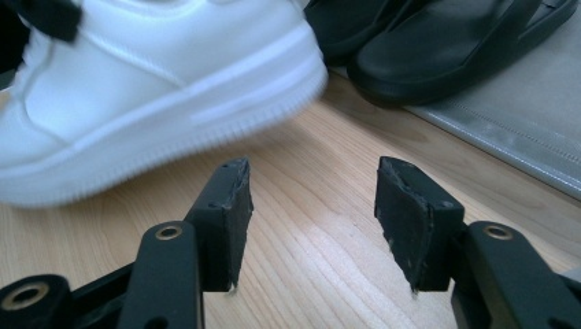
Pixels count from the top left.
**Along the viewing direction, how far away is the point at 572,152, in centimeters?**
20.2 centimeters

**Which has more distance from the camera: the point at 97,63 or the point at 414,207?**
The point at 97,63

**What distance separates the point at 454,188 from the camera, in centimeters?**
20.5 centimeters

**Tell me the distance from the viewpoint to the point at 87,81. Answer in centimeters.**
16.7 centimeters

**What's the range from the camera to the point at 202,51, in centimeters?**
16.3 centimeters

